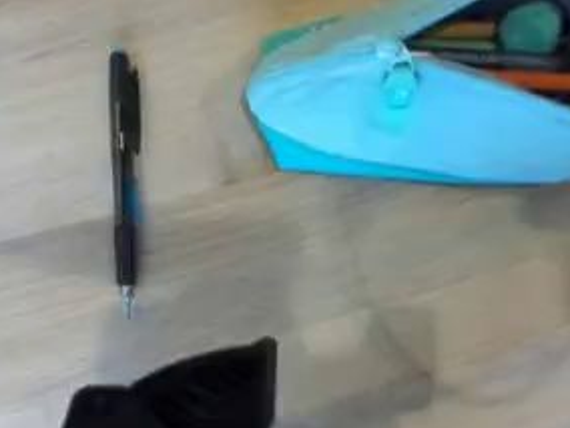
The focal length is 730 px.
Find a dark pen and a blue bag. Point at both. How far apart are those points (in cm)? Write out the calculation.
Dark pen: pixel (125, 77), depth ≈ 40.2 cm
Blue bag: pixel (374, 111), depth ≈ 36.7 cm
Gap across the image ≈ 13.5 cm
Depth gap = 40.2 − 36.7 = 3.5 cm
Distance = √(gap across the image² + depth gap²) = √(13.5² + 3.5²) = 13.9 cm
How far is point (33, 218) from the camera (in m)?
0.40
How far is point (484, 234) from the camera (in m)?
0.45
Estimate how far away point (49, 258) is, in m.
0.40
